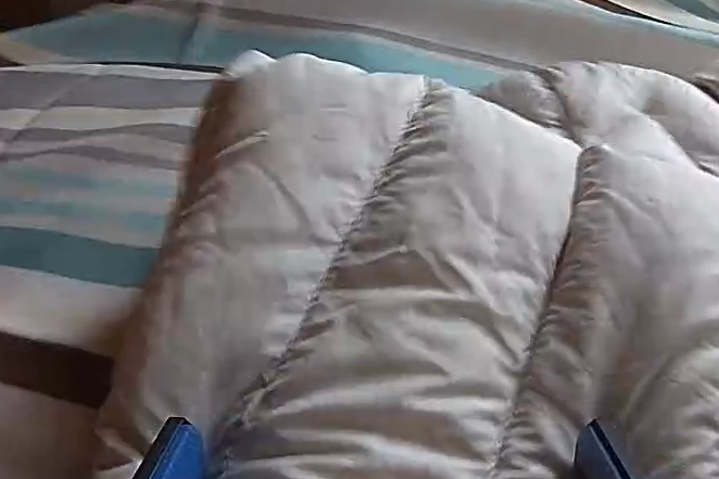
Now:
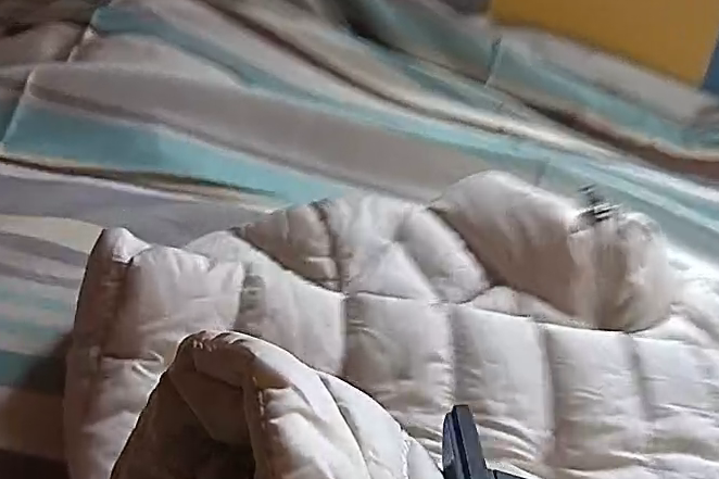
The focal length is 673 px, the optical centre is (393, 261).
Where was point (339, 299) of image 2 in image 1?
[570, 148]
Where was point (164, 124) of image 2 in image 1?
[367, 31]
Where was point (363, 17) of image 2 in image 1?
out of view
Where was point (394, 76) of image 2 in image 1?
out of view
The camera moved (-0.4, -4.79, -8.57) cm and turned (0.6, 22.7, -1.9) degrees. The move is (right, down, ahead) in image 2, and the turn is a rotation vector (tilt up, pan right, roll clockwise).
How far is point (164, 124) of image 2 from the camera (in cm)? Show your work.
Same point in image 1: (367, 31)
Lens distortion: too large to triangulate
Depth by eye: about 47.1 cm
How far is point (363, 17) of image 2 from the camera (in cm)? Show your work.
Same point in image 1: out of view, so can't triangulate
Depth by eye: about 78.2 cm
